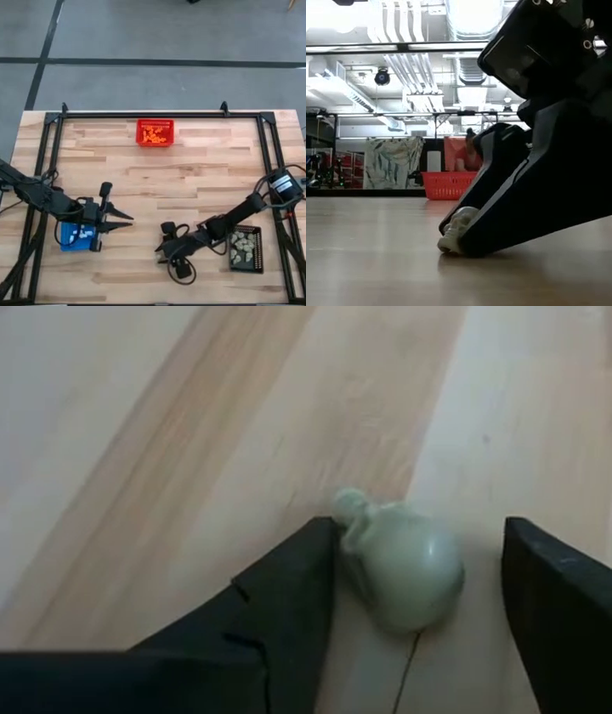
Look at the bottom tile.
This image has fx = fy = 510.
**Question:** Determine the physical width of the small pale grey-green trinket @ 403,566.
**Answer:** 2.3 centimeters

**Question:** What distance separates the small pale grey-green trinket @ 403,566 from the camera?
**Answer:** 9.4 centimeters

